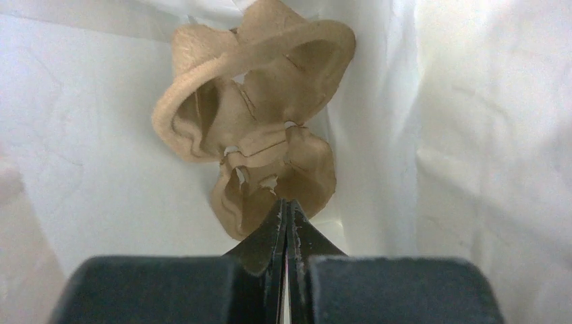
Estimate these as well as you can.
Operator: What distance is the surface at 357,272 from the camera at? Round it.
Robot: About 0.03 metres.
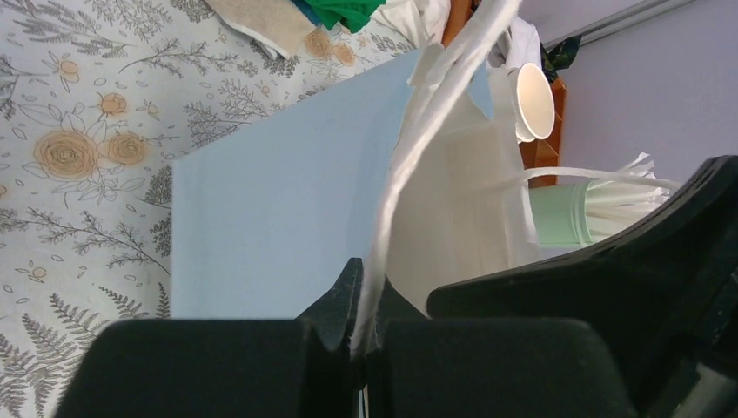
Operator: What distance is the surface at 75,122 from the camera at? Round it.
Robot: About 0.30 metres.
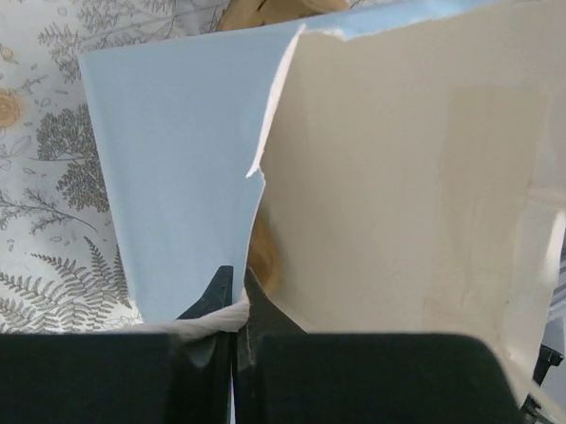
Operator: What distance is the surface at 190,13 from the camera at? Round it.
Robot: About 0.37 metres.
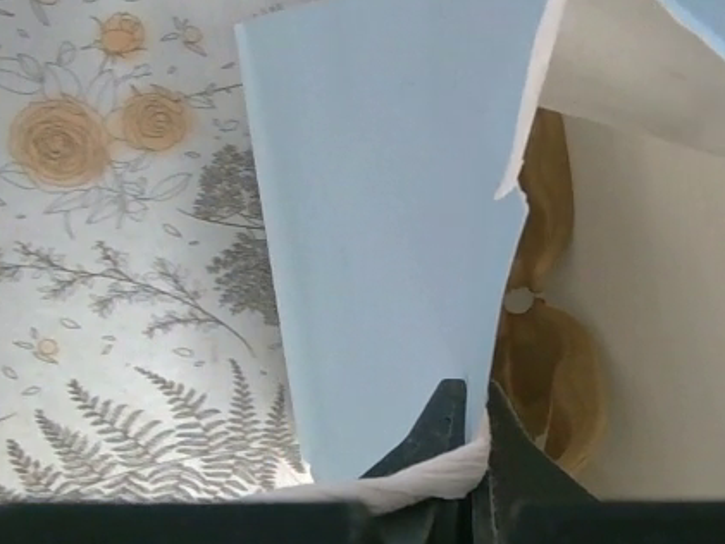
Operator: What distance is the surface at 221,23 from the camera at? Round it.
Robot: About 0.37 metres.
